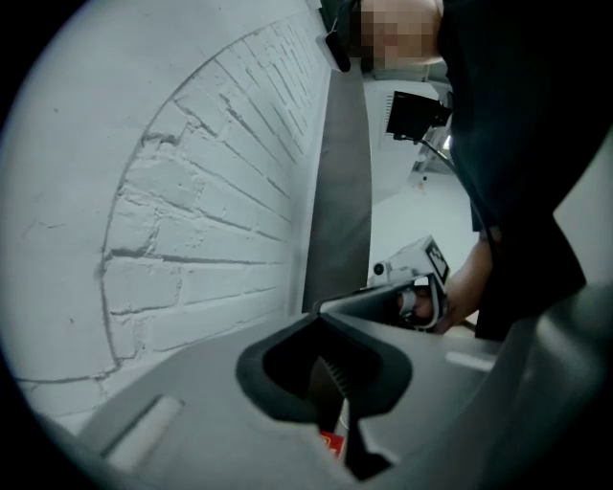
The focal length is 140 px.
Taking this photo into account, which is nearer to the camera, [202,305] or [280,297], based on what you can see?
[202,305]

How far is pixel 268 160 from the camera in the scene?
0.31 m

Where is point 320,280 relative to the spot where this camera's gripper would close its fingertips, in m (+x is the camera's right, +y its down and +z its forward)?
(0.028, 0.069, 0.342)

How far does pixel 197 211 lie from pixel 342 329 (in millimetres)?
227

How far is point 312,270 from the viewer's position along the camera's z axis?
466mm

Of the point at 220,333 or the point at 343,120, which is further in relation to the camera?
the point at 343,120

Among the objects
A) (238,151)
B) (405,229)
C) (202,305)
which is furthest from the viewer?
(405,229)

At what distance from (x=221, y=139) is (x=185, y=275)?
222 millimetres

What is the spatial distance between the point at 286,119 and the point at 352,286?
0.54 m

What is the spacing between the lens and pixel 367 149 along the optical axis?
0.46 m

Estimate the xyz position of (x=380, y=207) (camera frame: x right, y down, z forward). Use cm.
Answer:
(173.0, -86.1, 324.3)

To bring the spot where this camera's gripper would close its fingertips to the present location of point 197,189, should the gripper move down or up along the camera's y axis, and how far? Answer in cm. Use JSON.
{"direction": "up", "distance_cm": 13.1}

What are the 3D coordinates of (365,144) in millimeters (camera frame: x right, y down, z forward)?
(213, -375, 466)

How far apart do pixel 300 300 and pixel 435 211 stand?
13.225ft

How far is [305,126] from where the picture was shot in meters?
0.45

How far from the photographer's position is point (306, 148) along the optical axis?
1.584 ft

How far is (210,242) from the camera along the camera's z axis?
199 mm

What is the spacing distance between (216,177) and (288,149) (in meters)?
0.26

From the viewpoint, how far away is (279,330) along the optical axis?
0.08 m

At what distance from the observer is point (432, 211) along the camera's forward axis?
9.405ft

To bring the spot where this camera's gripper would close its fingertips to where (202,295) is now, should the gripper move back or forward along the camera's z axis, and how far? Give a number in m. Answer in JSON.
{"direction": "forward", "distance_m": 0.075}

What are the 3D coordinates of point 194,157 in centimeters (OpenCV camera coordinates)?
(-16.2, -12.2, 15.6)

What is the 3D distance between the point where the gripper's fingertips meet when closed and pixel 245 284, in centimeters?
21.5

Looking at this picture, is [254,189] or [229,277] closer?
[229,277]

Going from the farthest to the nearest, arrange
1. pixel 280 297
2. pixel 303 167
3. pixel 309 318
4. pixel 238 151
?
1. pixel 303 167
2. pixel 280 297
3. pixel 238 151
4. pixel 309 318

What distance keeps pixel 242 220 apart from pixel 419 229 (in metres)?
3.79

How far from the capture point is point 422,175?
119.82 inches
